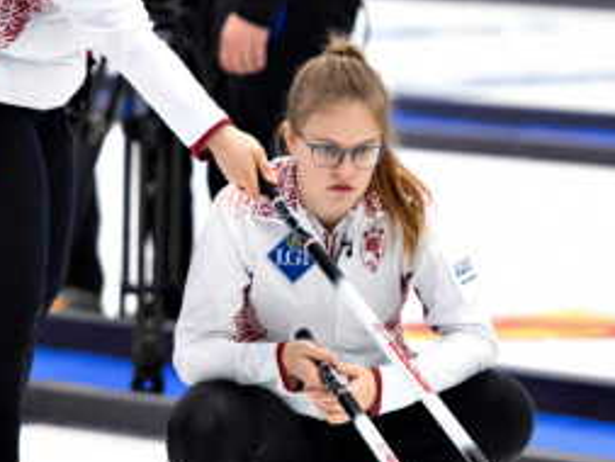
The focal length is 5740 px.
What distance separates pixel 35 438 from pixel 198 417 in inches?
121

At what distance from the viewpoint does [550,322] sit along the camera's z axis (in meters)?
14.2

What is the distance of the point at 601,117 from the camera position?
2166 centimetres

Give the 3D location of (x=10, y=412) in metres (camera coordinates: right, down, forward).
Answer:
(-0.47, 0.29, 9.10)

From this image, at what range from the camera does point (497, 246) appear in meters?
16.6

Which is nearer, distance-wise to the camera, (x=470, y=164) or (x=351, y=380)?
(x=351, y=380)

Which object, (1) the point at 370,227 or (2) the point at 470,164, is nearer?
(1) the point at 370,227

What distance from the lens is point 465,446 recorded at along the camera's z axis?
27.7ft

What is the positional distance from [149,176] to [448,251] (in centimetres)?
320

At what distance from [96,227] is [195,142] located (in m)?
5.69

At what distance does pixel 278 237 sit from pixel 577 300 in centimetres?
590

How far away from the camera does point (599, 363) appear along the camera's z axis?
13.0 metres

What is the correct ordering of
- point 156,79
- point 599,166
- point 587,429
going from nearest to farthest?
point 156,79, point 587,429, point 599,166

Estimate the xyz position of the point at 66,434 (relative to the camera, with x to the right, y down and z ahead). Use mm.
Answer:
(-501, 423, 11949)

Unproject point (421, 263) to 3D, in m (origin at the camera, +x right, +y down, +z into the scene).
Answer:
(0.18, 0.05, 9.12)

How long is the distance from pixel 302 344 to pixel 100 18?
600 mm

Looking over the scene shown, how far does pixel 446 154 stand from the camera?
20783 millimetres

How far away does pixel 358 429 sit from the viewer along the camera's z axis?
861 centimetres

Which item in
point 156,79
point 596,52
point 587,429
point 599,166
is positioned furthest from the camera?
point 596,52

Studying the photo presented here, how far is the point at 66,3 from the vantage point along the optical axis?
856cm

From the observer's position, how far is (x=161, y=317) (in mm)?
12150

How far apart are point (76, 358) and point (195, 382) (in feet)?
14.8

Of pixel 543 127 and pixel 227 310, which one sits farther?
pixel 543 127
